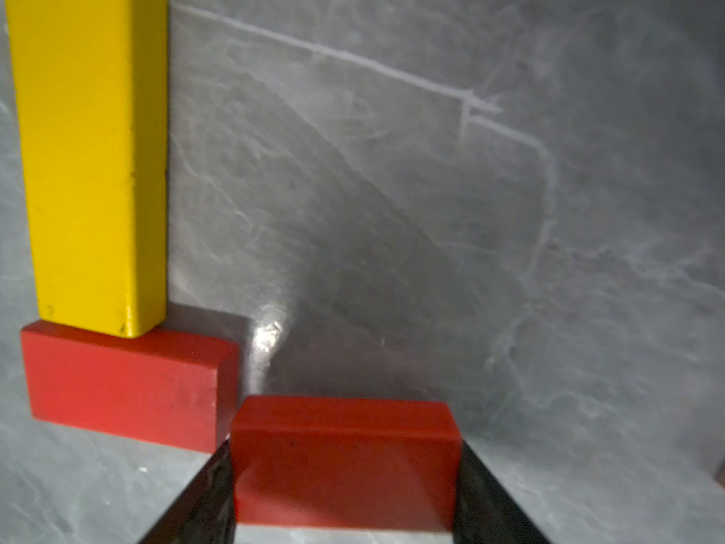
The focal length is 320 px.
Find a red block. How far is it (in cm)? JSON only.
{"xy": [152, 387], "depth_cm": 9.3}
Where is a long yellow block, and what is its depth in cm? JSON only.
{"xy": [89, 50], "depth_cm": 7.2}
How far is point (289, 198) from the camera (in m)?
0.090
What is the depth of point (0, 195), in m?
0.099
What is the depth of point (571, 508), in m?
0.107
